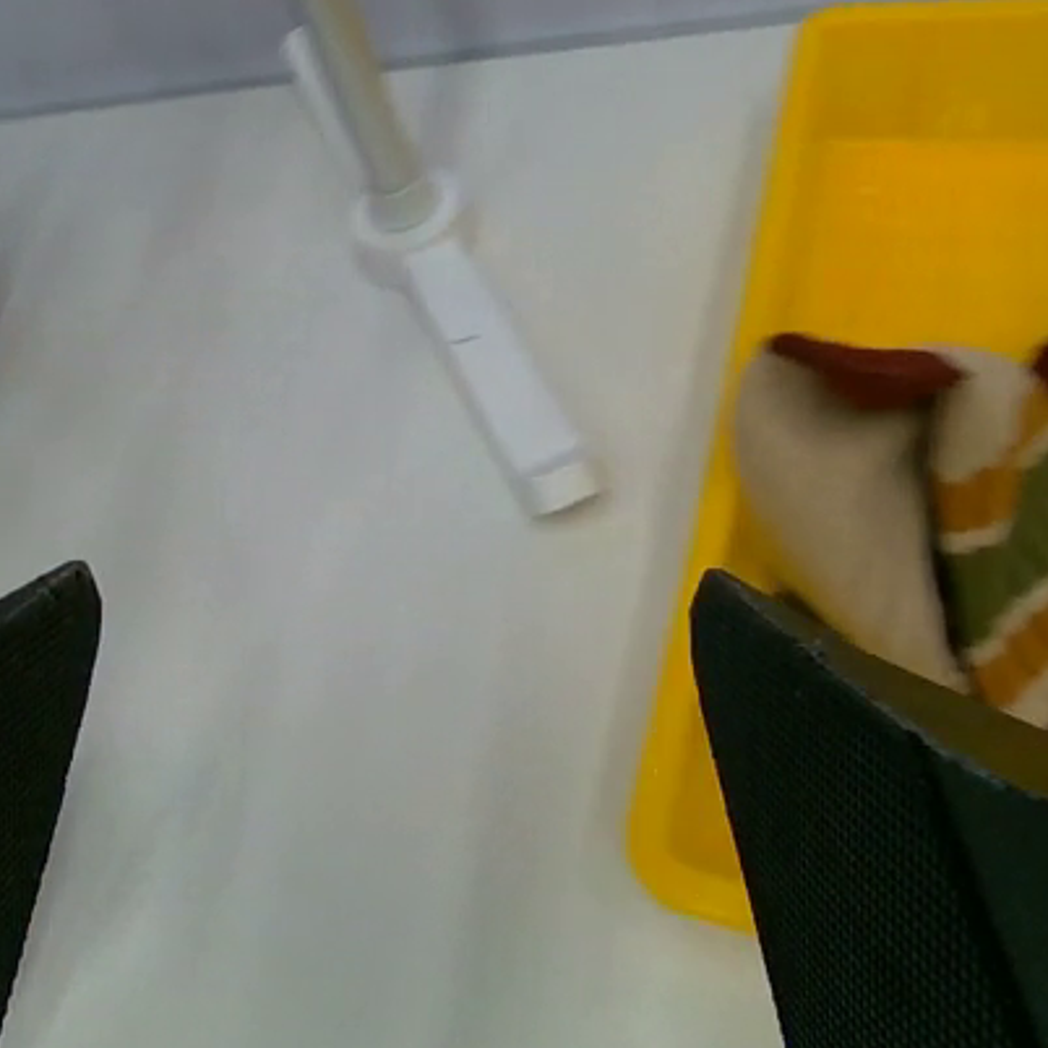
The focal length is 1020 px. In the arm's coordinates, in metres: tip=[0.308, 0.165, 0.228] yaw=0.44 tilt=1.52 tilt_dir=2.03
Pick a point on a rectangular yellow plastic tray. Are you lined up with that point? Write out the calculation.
Rectangular yellow plastic tray: at (965, 152)
Where the gripper would land if lowered vertically: (606, 931)
Gap right in the picture ≈ 0.191 m
Gap up in the picture ≈ 0.304 m
Picture right, in the arm's axes = (cos(yaw), sin(yaw)) = (cos(0.44), sin(0.44)) = (0.905, 0.426)
Picture up, in the arm's axes = (-sin(yaw), cos(yaw)) = (-0.426, 0.905)
Move = gap right × picture right + gap up × picture up = 0.191 × (0.905, 0.426) + 0.304 × (-0.426, 0.905) = (0.043, 0.356) m
New position = tip + move = (0.308, 0.165) + (0.043, 0.356) = (0.351, 0.521) m
Length of the move = √(0.043² + 0.356²) = 0.359 m
Lined up (within 0.02 m)? 0.359 ≥ 0.02, so no
